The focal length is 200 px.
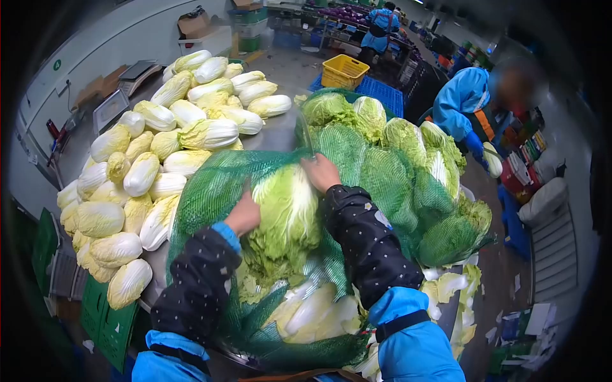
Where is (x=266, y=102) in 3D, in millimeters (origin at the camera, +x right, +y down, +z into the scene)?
(-175, -353, 756)

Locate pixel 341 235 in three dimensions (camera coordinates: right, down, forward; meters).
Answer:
(0.060, 0.084, 0.333)

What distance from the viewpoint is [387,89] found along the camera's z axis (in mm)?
2611

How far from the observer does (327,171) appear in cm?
39.6

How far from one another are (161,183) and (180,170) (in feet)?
0.267

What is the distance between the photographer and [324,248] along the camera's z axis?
607 mm

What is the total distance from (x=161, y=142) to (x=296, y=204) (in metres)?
0.515

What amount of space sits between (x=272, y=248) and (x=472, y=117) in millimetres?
1158

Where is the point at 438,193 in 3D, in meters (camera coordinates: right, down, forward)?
(0.360, 0.018, 0.452)

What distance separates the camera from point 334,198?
336 millimetres

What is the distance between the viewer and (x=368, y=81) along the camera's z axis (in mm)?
2616

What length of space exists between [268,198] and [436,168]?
477 millimetres

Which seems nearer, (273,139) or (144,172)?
(144,172)

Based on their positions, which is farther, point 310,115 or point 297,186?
point 310,115

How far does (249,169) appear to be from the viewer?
42.3cm

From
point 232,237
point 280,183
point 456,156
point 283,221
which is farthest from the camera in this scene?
point 456,156

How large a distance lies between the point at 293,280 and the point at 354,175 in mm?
307

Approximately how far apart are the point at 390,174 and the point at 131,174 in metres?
0.698

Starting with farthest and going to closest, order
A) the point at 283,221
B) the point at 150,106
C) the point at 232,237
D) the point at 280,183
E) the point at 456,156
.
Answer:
the point at 456,156, the point at 150,106, the point at 280,183, the point at 283,221, the point at 232,237

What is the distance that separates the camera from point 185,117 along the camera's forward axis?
58.3 cm

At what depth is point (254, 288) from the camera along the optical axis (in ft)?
1.425

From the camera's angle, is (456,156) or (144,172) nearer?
(144,172)

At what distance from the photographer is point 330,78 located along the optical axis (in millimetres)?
2035
